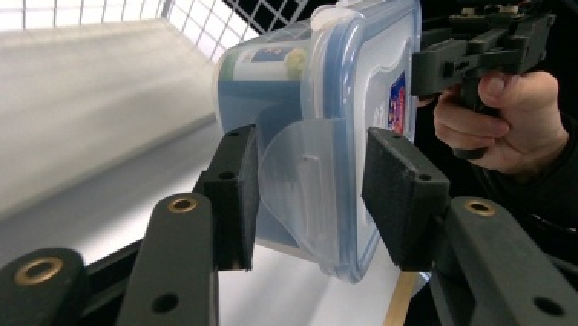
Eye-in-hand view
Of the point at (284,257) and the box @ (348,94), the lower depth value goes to the box @ (348,94).
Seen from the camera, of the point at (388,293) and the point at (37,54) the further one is the point at (388,293).
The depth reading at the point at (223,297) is 25 cm.
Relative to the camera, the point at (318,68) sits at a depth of 10 cm.
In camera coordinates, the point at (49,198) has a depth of 22 cm.
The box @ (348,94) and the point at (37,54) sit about 30 cm from each other.
